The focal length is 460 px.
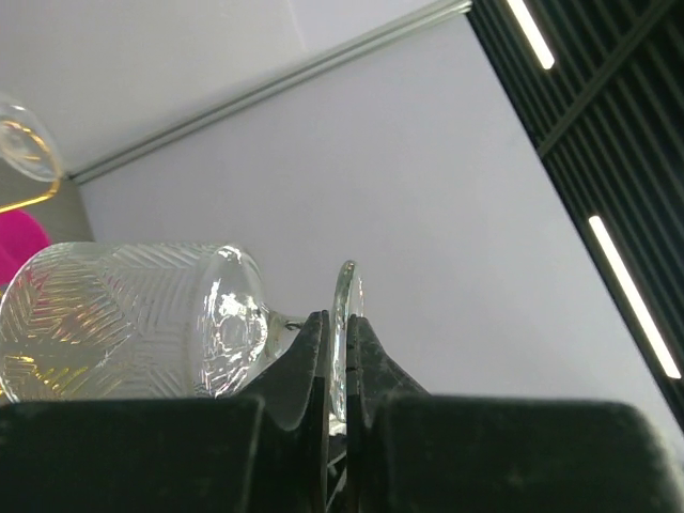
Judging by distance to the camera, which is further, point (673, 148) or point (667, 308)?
point (667, 308)

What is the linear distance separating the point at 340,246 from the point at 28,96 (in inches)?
23.95

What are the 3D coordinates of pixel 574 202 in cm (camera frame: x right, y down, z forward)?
(146.7, -34.0, 289.5)

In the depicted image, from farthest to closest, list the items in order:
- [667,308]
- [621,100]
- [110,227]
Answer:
[667,308] > [621,100] > [110,227]

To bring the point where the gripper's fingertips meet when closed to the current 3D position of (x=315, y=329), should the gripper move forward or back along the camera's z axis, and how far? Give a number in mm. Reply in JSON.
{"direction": "back", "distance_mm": 32}

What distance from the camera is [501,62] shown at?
3.099m

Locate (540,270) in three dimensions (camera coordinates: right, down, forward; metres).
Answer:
(0.387, 0.028, 0.897)

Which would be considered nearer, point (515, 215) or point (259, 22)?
point (259, 22)

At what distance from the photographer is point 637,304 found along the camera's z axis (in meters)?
2.597

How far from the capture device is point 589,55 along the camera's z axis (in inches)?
89.72

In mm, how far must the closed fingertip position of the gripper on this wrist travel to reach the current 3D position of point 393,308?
786

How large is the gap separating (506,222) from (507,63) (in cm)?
255.7

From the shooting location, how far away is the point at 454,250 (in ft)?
3.028

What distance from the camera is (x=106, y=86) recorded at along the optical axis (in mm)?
822

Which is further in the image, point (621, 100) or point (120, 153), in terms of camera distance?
point (621, 100)

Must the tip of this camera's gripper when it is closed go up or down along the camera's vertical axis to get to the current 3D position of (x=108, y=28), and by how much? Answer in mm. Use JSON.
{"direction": "up", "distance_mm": 372}

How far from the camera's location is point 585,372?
0.864m

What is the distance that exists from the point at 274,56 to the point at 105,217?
511 millimetres

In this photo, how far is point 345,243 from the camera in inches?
37.49

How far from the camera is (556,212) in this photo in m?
0.908

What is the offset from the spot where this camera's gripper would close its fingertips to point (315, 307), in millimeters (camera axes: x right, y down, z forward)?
(-50, 85, 794)

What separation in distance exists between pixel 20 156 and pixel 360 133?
29.10 inches

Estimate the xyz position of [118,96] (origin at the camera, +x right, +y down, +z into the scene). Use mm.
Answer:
(-419, -299, 859)

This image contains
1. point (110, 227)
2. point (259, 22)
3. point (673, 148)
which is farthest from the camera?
point (673, 148)

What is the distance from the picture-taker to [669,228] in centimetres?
218.9

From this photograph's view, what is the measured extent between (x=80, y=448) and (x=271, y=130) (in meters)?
1.022

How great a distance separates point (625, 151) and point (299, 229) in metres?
2.057
